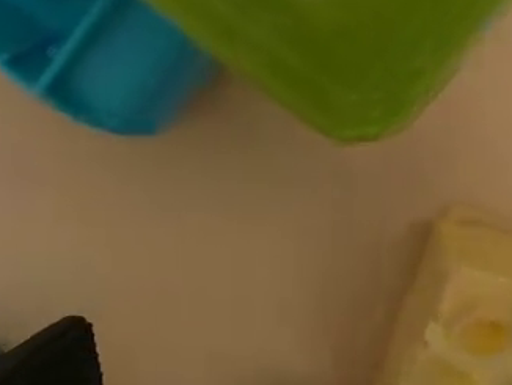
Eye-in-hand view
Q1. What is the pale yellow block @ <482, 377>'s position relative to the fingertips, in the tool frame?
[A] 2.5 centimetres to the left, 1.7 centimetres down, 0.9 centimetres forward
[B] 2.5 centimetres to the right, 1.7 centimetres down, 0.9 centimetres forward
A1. B

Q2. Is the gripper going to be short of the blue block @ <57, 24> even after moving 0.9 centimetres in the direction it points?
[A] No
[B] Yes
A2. B

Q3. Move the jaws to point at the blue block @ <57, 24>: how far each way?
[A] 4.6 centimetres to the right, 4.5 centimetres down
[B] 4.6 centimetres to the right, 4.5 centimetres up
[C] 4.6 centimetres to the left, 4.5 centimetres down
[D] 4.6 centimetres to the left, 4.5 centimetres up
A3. D

